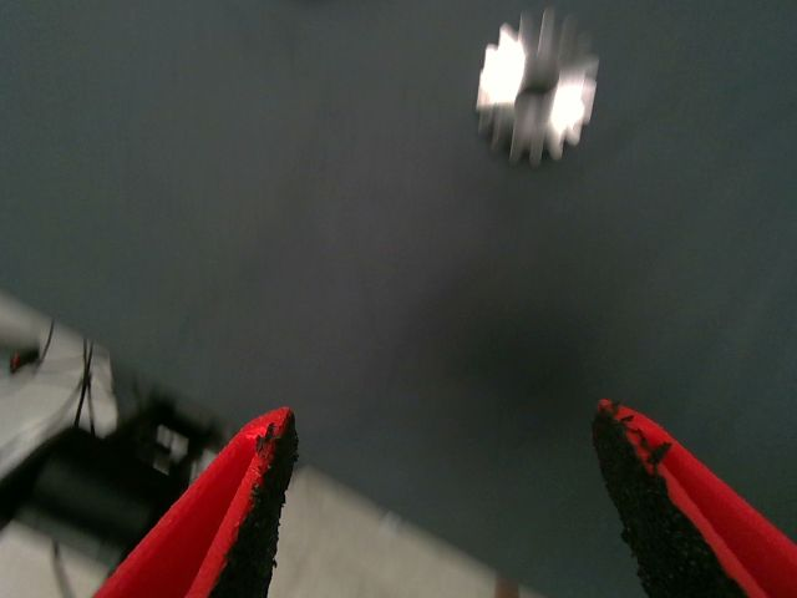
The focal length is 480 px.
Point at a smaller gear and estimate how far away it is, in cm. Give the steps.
Location: (538, 74)
Opposite edges: (481, 76), (593, 96)
Size in pixels = sqrt((593 - 481)^2 + (96 - 76)^2) = 114 px
True size: about 5.1 cm
Depth = focal length * true size / size in pixels = 480 * 5.1 / 114 = 21.5 cm
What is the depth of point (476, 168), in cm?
22.7
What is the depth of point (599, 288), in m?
0.241
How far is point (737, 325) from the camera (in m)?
0.241
